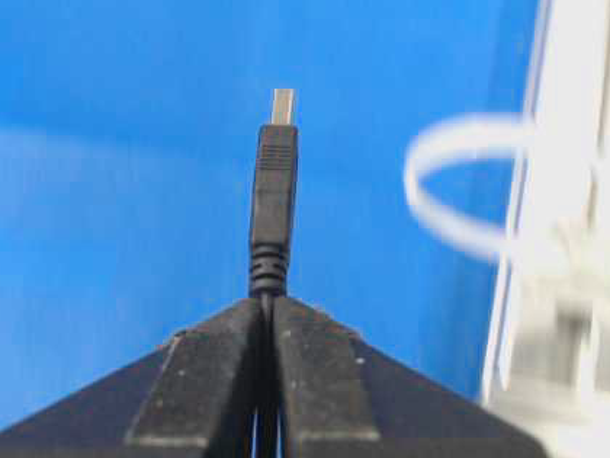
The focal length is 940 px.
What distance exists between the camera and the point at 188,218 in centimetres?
25.0

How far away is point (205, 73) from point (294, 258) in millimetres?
63

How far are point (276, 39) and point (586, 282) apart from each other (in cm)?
11.9

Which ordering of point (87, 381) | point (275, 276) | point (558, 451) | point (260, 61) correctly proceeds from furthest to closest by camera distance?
point (260, 61) > point (87, 381) > point (558, 451) > point (275, 276)

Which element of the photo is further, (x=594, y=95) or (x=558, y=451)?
(x=594, y=95)

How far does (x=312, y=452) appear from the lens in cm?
8.0

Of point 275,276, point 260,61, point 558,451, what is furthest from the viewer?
point 260,61

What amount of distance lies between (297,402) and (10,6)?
222mm

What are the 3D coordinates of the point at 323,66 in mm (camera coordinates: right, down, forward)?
(5, -46, 271)

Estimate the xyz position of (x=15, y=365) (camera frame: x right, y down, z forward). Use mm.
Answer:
(-72, 34, 232)

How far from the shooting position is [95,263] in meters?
0.244

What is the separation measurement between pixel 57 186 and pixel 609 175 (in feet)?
0.463

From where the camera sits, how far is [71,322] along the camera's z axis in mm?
237

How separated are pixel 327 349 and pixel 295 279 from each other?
12.7 centimetres

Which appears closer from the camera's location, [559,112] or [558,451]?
[558,451]

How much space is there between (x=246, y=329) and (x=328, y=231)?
0.394ft

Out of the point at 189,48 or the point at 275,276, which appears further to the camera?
the point at 189,48

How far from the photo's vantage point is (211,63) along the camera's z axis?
10.72 inches

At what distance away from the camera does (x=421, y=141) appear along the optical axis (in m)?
0.258

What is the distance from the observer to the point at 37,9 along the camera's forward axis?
0.281 m

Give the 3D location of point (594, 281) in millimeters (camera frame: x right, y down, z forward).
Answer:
(62, 11, 204)

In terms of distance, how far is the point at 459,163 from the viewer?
25.7 centimetres

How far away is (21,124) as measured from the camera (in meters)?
0.263
